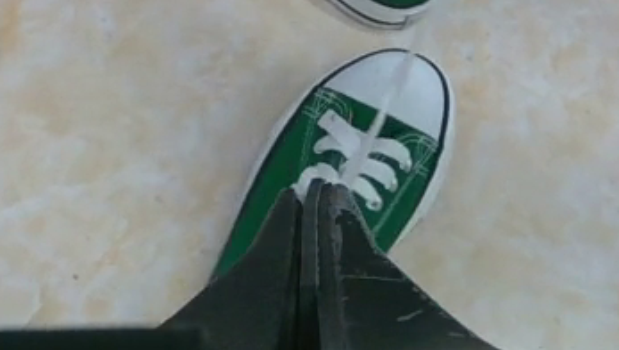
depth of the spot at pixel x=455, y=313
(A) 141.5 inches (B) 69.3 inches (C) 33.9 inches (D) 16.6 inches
(D) 16.6 inches
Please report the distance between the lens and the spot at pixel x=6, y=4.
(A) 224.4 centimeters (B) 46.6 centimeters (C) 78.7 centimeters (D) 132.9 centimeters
(B) 46.6 centimeters
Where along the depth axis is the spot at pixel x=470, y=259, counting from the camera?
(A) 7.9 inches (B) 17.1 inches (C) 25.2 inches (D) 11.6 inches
(B) 17.1 inches
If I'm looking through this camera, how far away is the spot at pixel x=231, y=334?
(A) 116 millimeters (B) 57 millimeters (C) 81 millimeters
(C) 81 millimeters
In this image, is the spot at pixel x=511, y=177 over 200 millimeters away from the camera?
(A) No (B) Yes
(B) Yes
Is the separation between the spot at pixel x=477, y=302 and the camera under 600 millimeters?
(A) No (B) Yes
(B) Yes
